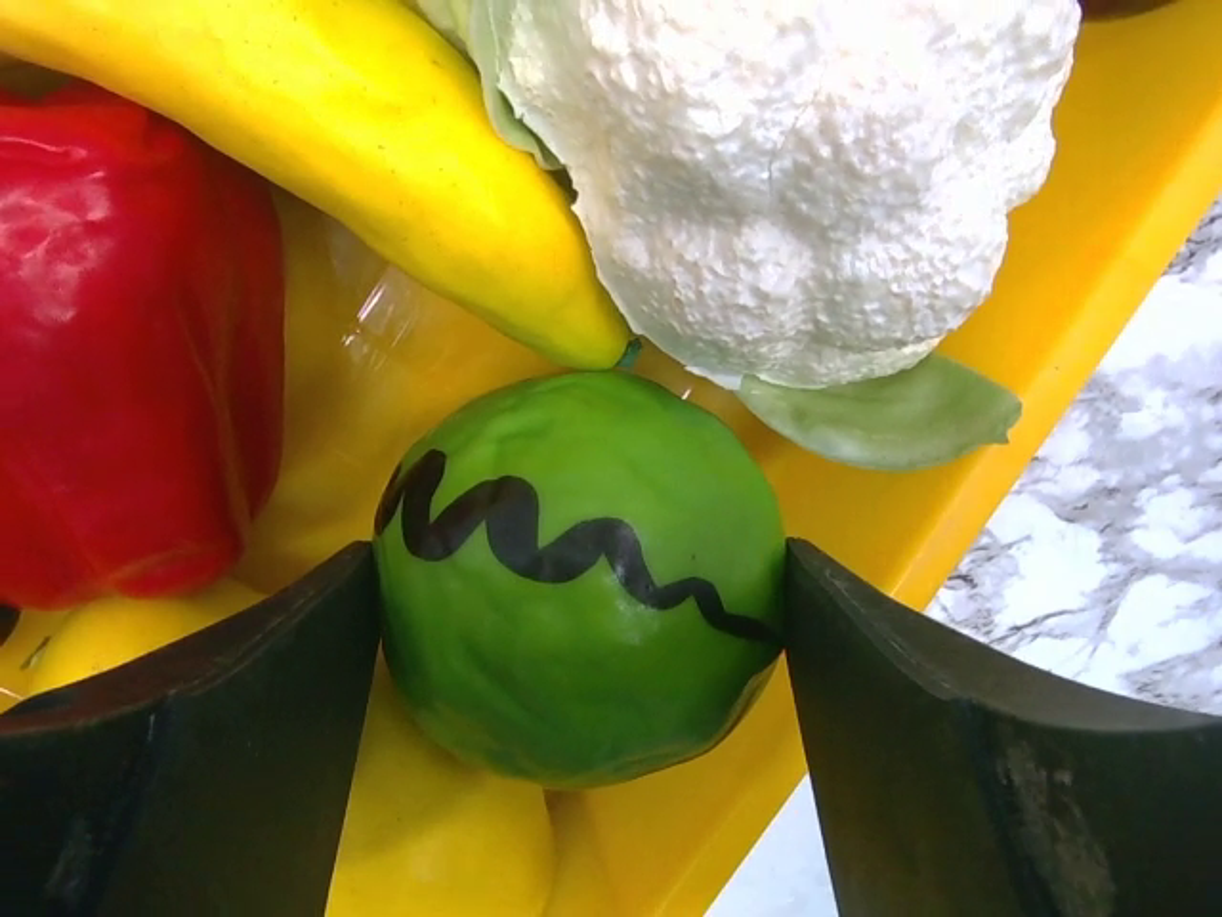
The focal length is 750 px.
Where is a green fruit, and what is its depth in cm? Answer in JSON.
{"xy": [554, 679], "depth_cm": 11.4}
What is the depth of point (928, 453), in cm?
14.5
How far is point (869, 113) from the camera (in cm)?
9.6
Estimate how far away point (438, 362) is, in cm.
17.7
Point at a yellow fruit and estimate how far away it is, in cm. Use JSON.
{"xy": [346, 100], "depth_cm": 10.4}
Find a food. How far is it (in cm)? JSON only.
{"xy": [142, 276], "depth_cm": 10.4}
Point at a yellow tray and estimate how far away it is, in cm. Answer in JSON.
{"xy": [652, 845], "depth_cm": 15.9}
